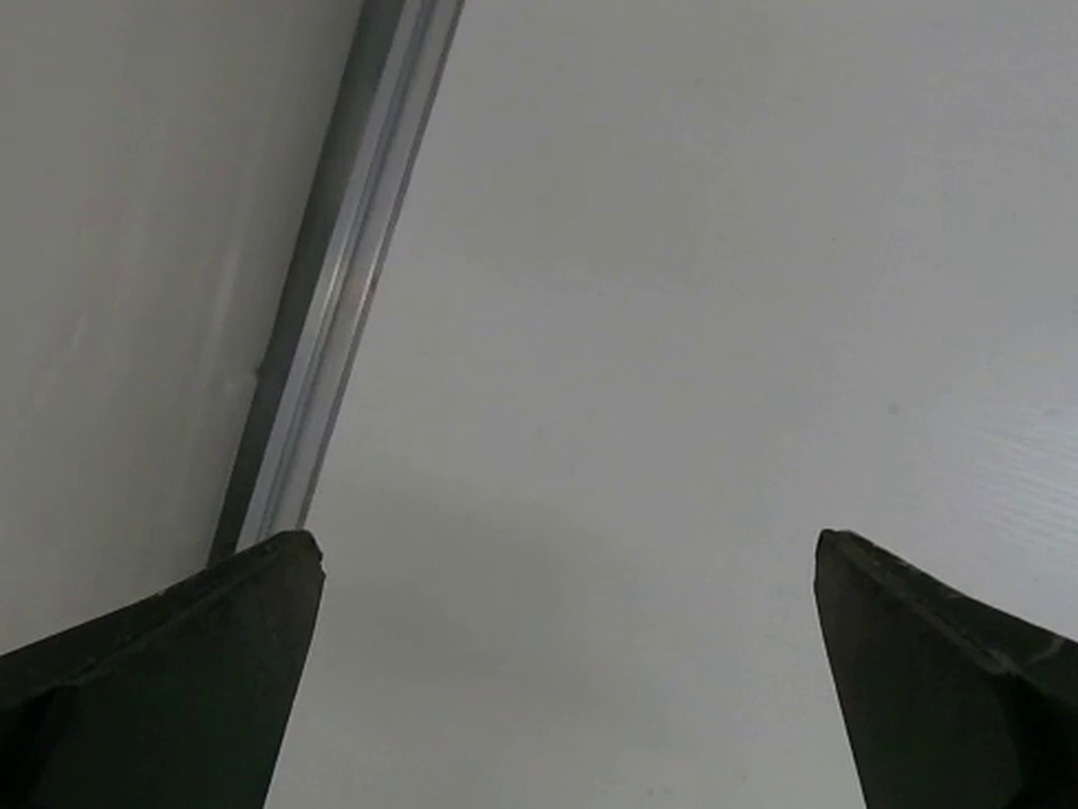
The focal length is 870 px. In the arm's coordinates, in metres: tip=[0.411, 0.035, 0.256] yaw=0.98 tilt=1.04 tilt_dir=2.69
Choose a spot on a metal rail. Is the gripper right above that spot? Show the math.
Metal rail: pixel (336, 287)
Going straight down, the gripper lands at: (705, 562)
Offset right in the image ≈ -0.186 m
Offset up in the image ≈ 0.140 m
Image right, in the arm's axes = (cos(yaw), sin(yaw)) = (cos(0.98), sin(0.98)) = (0.557, 0.830)
Image up, in the arm's axes = (-sin(yaw), cos(yaw)) = (-0.830, 0.557)
Move = offset right × image right + offset up × image up = -0.186 × (0.557, 0.830) + 0.140 × (-0.830, 0.557) = (-0.220, -0.076) m
Goal = tip + move = (0.411, 0.035) + (-0.220, -0.076) = (0.191, -0.041) m
Length of the move = √((-0.220)² + (-0.076)²) = 0.233 m
Lined up (within 0.02 m)? 0.233 ≥ 0.02, so no
